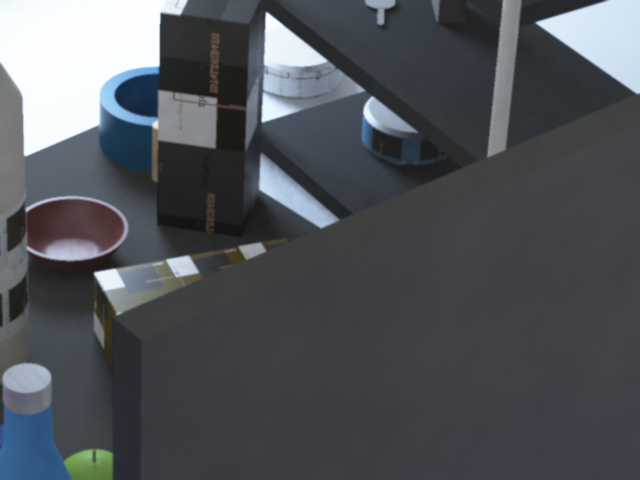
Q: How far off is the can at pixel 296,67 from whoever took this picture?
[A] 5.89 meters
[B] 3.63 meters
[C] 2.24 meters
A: [C]
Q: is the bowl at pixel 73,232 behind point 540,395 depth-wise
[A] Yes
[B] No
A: [A]
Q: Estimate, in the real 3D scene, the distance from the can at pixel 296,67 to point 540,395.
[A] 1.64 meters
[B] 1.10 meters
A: [B]
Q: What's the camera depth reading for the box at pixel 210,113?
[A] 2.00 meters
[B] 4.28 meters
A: [A]
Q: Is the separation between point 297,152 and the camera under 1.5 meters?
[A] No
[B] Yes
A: [A]
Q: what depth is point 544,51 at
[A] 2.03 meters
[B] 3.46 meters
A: [A]
